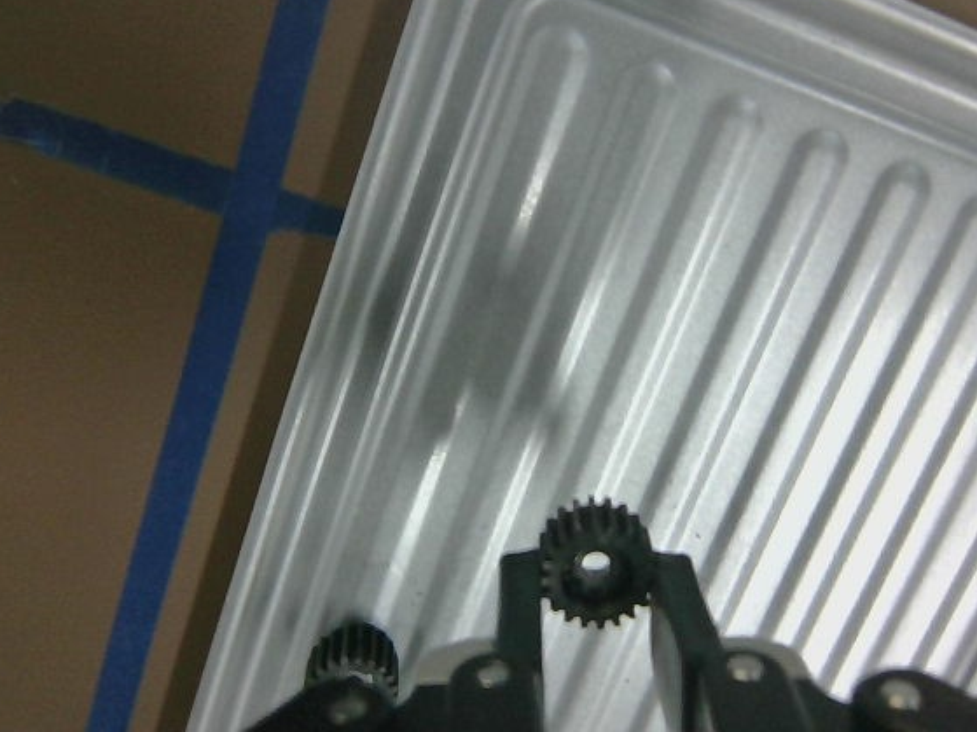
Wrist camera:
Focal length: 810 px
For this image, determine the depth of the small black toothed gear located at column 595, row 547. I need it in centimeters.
Maybe 15.4 cm.
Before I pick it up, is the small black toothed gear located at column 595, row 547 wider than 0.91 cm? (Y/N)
Y
